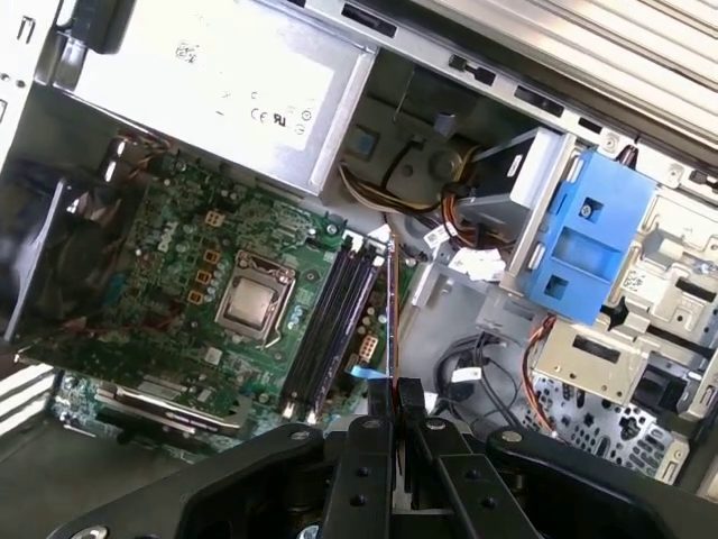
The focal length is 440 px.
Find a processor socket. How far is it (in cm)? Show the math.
Pixel: (260, 285)
Endpoints: (240, 335), (269, 259)
Span in the image = sqrt((269 - 240)^2 + (335 - 259)^2) = 81 px
Actual span: about 6.8 cm
Depth = focal length * actual span / span in the image = 440 * 6.8 / 81 = 36.9 cm
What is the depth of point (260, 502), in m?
0.100
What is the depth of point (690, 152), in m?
0.222
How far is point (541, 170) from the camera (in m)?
0.232
